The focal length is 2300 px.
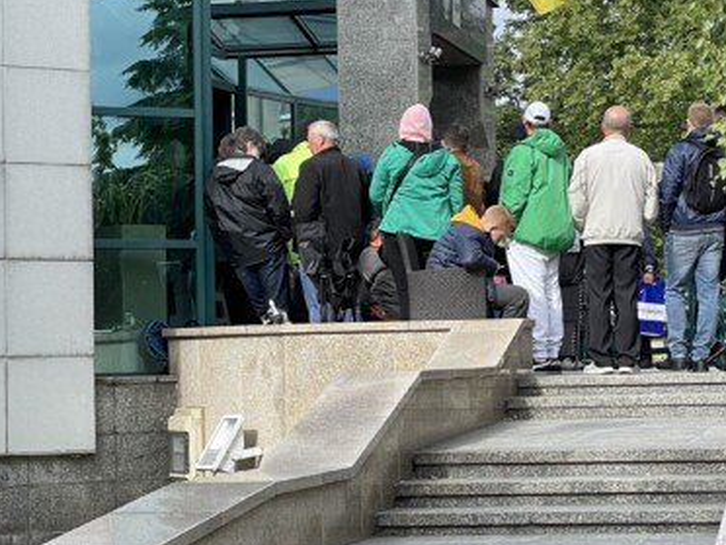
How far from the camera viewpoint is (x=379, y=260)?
17.4 meters

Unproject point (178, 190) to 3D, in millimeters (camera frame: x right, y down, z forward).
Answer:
(-1451, -645, 18180)

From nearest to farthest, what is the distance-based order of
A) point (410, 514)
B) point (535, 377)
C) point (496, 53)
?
point (410, 514) < point (535, 377) < point (496, 53)

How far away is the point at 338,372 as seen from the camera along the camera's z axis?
16.0 meters

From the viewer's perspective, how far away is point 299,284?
18665 mm

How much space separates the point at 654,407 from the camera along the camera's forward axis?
1490cm

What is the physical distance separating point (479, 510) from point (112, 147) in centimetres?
637

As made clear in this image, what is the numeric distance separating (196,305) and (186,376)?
121 cm

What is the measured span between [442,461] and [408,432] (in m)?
0.28

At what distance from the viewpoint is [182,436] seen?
16844 mm

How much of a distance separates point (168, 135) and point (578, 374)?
4210 mm

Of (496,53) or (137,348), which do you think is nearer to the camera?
(137,348)

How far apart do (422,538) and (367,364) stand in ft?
12.7

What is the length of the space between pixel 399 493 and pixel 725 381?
10.8 feet

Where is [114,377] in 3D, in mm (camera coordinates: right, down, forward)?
(-1822, 773, 16932)

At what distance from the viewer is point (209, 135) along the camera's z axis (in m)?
18.4

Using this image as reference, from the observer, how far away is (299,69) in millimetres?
22317

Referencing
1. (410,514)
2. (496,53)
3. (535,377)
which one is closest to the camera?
(410,514)

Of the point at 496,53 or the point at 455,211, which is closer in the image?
the point at 455,211

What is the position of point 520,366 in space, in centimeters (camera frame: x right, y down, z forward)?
(107, 64, 1558)

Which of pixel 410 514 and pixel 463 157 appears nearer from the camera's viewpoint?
pixel 410 514

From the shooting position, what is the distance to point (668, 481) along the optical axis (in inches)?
477

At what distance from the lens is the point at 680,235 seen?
16062 mm
